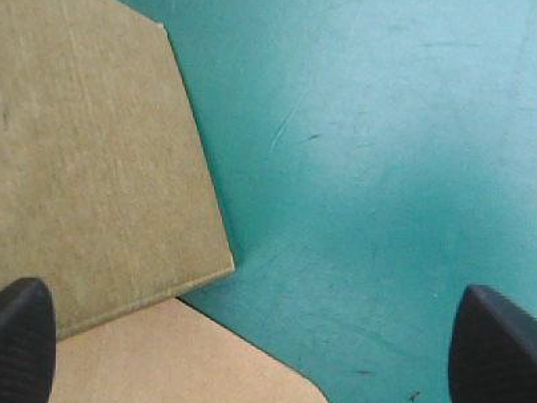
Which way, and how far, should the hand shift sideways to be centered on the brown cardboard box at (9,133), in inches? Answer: For the brown cardboard box at (9,133): 2.1 in left.
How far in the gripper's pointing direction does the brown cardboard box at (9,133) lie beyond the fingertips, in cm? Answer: Around 3.6 cm forward.
